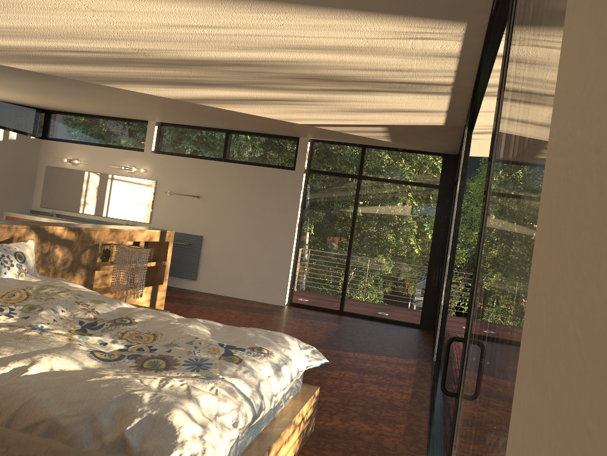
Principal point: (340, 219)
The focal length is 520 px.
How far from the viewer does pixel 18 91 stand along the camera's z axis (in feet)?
18.2

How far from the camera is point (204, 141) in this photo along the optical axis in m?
8.05

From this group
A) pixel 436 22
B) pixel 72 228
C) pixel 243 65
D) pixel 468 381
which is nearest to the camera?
pixel 468 381

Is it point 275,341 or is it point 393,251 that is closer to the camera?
point 275,341

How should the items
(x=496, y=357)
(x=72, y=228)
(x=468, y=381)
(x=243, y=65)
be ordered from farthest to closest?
1. (x=72, y=228)
2. (x=243, y=65)
3. (x=468, y=381)
4. (x=496, y=357)

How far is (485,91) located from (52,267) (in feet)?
11.6

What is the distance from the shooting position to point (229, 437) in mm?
1873

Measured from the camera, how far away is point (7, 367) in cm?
187

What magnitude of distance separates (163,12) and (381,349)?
13.6 ft

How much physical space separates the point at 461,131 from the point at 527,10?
484 cm

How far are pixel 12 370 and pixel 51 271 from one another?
214cm

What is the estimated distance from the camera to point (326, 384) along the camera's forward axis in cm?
418

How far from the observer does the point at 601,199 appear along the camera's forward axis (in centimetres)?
28

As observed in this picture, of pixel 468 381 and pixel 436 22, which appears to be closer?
pixel 468 381

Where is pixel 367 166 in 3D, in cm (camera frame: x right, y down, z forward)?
(40, -77, 758)

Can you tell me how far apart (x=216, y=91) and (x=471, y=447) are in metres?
3.66

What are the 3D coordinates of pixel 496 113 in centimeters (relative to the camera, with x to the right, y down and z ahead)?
(44, -30, 146)

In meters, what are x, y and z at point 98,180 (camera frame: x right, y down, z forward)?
(-3.80, -0.62, 8.24)

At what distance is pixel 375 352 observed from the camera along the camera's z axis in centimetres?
553

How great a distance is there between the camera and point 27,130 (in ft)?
27.1

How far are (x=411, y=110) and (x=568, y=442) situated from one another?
472 centimetres

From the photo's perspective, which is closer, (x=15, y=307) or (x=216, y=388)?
(x=216, y=388)

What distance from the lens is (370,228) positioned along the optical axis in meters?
7.54
